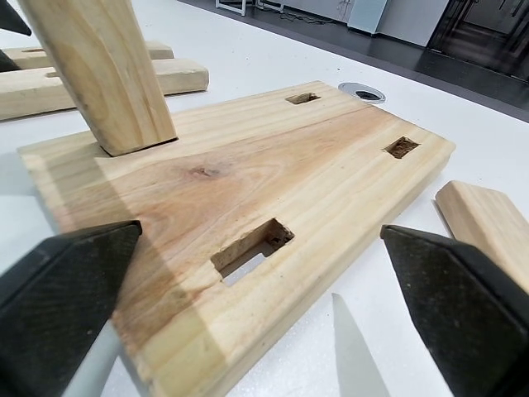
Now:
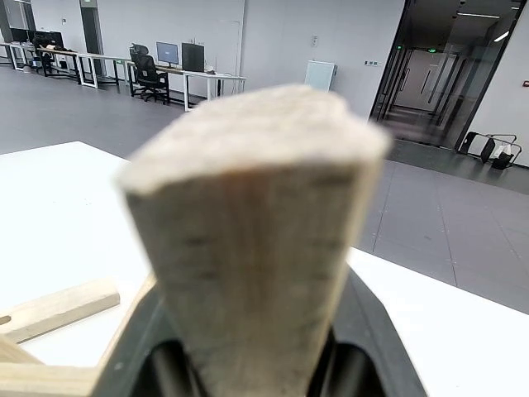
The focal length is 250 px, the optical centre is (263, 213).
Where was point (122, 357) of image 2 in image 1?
on the gripper
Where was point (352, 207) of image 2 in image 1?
moved
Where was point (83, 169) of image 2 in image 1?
out of view
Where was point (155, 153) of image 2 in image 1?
moved
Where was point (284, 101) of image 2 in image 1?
moved
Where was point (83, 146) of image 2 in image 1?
out of view
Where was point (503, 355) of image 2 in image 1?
out of view
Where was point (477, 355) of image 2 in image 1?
out of view
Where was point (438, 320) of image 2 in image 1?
out of view
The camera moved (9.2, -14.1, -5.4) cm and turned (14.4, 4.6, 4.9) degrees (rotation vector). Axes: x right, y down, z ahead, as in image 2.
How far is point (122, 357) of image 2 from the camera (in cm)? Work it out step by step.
Match in image 1: it moves with the camera, so can't triangulate
Estimated depth ≈ 5.5 cm
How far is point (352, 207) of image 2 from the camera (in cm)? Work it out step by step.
Match in image 1: it moved, so can't triangulate
Estimated depth ≈ 4.2 cm
